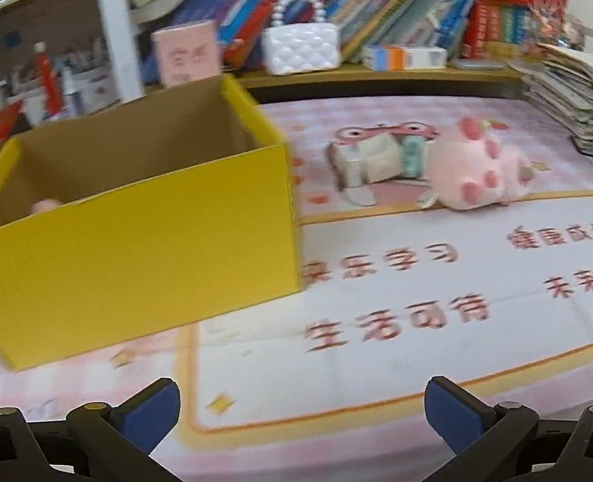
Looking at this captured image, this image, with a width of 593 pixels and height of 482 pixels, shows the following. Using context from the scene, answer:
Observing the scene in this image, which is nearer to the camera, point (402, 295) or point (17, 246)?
point (17, 246)

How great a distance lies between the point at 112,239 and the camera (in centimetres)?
22.5

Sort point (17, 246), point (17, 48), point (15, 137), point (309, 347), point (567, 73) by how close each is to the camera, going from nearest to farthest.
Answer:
1. point (17, 246)
2. point (309, 347)
3. point (15, 137)
4. point (567, 73)
5. point (17, 48)

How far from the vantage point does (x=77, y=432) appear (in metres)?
0.08

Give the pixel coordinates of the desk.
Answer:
(280, 449)

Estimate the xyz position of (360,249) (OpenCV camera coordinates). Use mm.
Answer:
(53, 6, 340)

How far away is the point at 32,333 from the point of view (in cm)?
23.9

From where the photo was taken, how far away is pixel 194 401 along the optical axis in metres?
0.23

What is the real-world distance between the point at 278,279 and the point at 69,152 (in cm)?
26.9

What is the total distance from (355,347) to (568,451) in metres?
0.20

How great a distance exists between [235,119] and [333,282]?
0.604ft

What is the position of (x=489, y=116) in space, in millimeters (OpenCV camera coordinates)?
(309, -207, 596)

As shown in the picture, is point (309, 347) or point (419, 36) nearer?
point (309, 347)

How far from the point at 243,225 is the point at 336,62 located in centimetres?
52.1

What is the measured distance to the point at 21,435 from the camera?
6.9 cm

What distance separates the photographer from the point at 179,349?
10.51 inches

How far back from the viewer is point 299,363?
252mm

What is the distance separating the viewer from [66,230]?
8.30 inches
